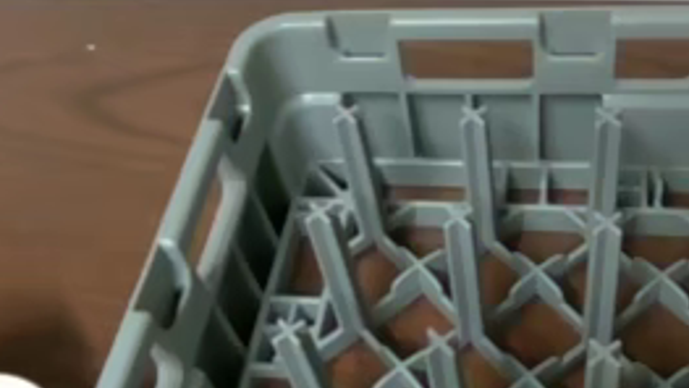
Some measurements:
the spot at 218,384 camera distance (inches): 13.8
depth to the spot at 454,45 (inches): 15.8
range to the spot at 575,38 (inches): 14.4
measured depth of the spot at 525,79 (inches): 15.4
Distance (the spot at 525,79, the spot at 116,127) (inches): 10.1
